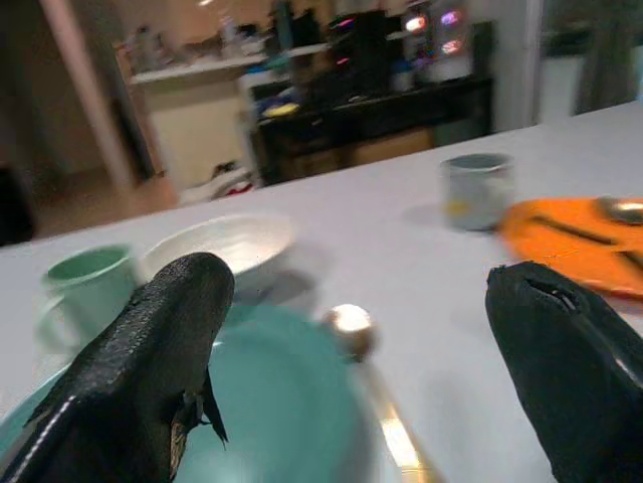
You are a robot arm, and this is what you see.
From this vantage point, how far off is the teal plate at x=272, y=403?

About 283 millimetres.

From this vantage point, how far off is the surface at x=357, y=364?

About 317 millimetres.

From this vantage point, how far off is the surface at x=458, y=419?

About 259 millimetres.

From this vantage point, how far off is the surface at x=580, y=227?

About 445 millimetres.

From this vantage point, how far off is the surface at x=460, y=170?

About 457 millimetres.

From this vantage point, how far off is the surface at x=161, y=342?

About 65 millimetres.

